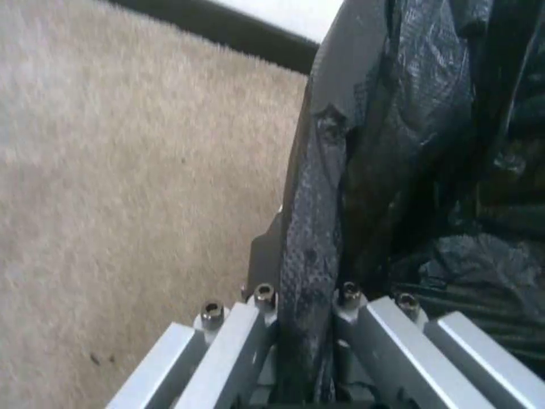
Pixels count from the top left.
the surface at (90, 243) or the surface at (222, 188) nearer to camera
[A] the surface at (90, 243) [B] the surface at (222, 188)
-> [A]
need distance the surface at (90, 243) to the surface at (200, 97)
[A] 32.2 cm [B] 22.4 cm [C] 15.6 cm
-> [B]
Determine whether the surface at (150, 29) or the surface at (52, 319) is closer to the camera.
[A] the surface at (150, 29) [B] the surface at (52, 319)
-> [B]
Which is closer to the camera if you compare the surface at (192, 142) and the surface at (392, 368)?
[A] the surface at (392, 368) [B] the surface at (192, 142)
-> [A]
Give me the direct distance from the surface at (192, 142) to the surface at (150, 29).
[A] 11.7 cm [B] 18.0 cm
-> [B]
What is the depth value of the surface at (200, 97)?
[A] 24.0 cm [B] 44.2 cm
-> [B]
